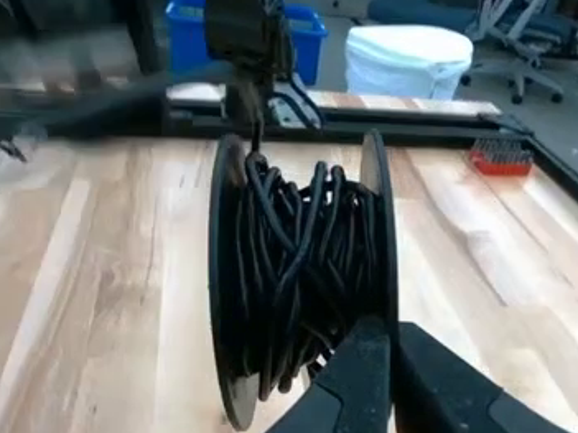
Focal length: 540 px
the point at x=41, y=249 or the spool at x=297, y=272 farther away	point at x=41, y=249
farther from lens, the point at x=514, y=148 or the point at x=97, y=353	point at x=514, y=148
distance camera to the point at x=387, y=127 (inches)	26
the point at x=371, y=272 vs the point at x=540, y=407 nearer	point at x=371, y=272
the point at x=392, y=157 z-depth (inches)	25
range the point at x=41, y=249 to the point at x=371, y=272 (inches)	15
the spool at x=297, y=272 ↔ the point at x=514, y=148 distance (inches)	24
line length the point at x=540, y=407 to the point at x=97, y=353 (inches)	11
